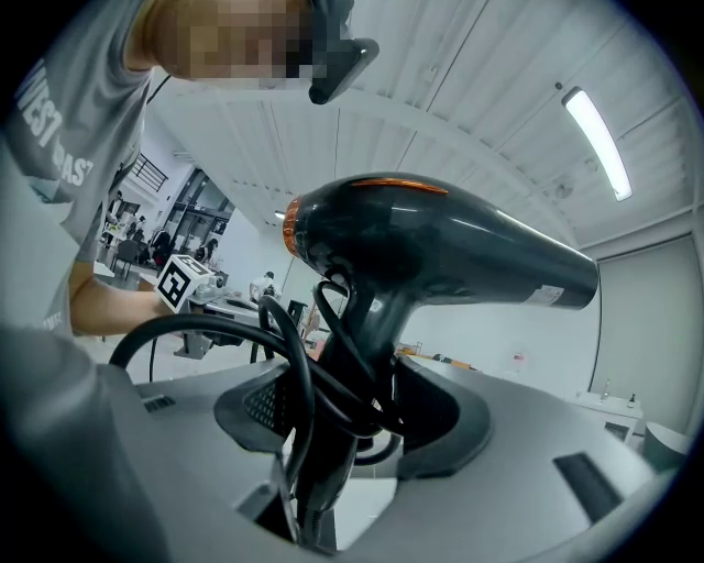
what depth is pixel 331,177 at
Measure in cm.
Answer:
213.6
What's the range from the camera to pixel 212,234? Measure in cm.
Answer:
454.9
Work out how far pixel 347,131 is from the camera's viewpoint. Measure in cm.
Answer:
138.4
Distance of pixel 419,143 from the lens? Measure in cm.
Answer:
128.8
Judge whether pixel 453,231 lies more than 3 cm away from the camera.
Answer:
Yes.
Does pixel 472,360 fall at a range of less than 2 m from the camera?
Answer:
No.
